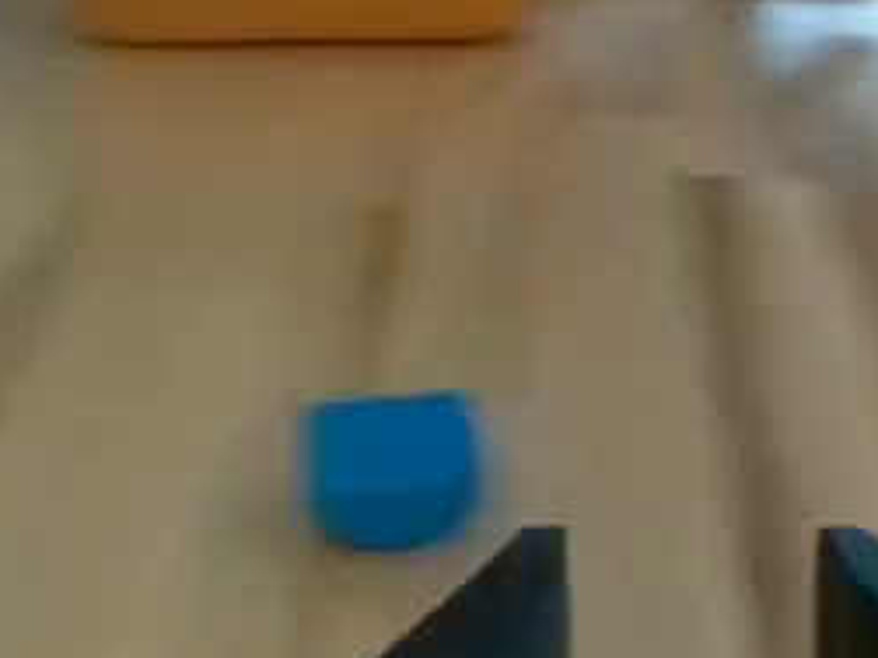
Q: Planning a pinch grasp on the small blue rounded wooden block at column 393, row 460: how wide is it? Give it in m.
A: about 0.037 m
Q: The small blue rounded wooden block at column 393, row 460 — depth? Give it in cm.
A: about 25.0 cm
